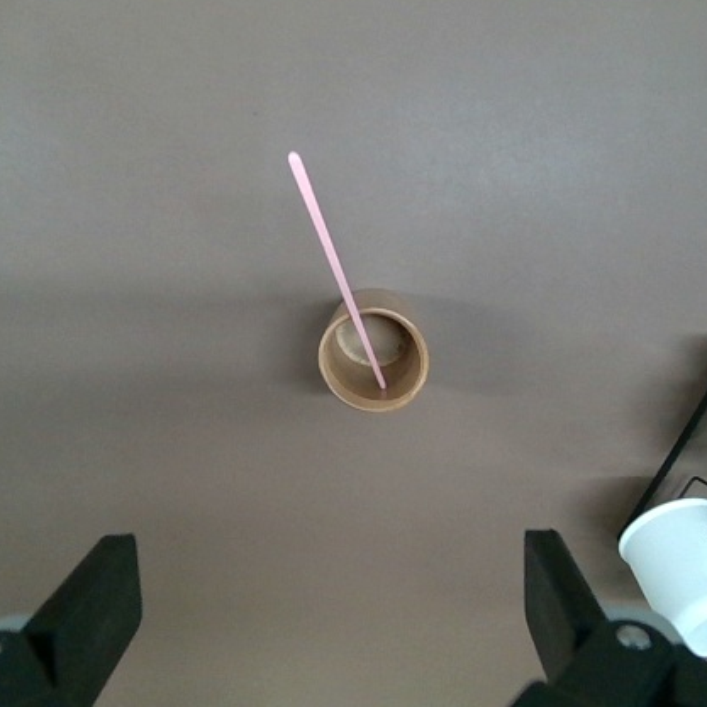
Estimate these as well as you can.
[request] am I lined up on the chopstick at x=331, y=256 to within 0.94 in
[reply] Nope
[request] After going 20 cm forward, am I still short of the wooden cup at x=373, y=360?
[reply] Yep
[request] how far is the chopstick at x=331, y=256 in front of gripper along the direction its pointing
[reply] 443 mm in the pointing direction.
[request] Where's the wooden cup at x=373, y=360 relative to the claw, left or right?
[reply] For the wooden cup at x=373, y=360, it's right.
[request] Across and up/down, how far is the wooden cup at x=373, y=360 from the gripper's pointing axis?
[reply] The gripper should go 12 mm to the right and 39 mm down.
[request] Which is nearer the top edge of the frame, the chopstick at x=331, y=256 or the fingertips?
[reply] The chopstick at x=331, y=256 is nearer the top of the frame than the fingertips.
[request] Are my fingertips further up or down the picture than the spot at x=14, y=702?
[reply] In the picture, the fingertips appear further up.
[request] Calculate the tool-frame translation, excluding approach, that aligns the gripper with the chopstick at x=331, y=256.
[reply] In the gripper's own frame, pointing the fingers straight at the chopstick at x=331, y=256 calls for a shift of 27 mm to the left and 51 mm up.
